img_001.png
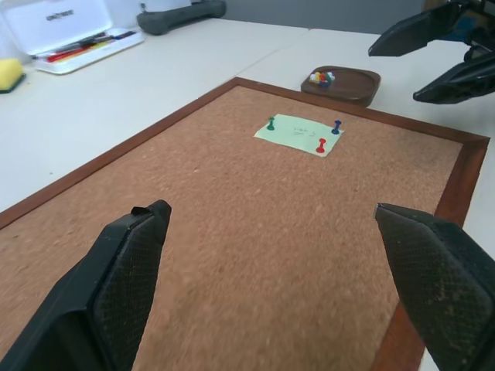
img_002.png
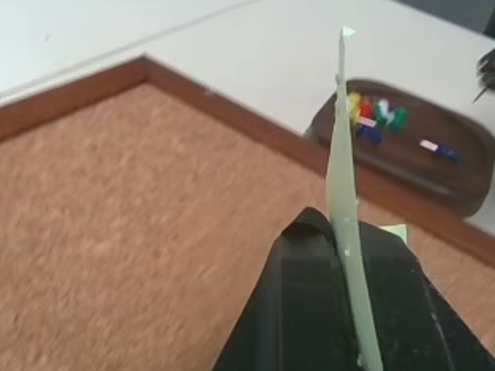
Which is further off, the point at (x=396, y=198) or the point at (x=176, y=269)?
the point at (x=396, y=198)
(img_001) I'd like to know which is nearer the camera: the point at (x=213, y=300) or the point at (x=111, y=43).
the point at (x=213, y=300)
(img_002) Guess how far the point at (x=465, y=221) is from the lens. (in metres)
0.245 metres
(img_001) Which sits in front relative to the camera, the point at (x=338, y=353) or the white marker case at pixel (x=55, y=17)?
the point at (x=338, y=353)
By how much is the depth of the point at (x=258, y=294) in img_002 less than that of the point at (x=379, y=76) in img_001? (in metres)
0.318 metres
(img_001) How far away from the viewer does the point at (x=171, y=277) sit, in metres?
0.187 metres
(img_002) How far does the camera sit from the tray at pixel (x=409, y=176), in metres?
0.273 metres
